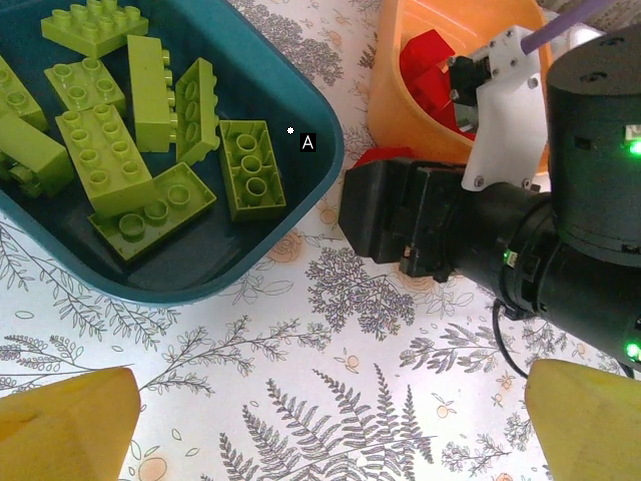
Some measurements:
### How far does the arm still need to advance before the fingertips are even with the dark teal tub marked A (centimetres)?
about 19.5 cm

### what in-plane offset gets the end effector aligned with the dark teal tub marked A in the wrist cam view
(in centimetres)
left 2.4 cm, up 2.5 cm

